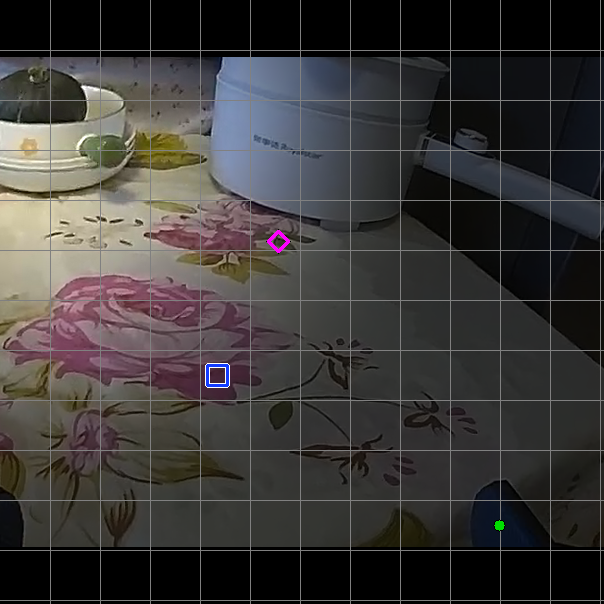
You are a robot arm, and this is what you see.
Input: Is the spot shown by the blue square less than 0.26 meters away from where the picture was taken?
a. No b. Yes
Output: a.
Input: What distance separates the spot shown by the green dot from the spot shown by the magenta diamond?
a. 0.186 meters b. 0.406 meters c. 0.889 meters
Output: b.
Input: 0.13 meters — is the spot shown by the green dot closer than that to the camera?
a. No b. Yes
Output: b.
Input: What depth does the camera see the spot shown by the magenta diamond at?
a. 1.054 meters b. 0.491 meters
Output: b.
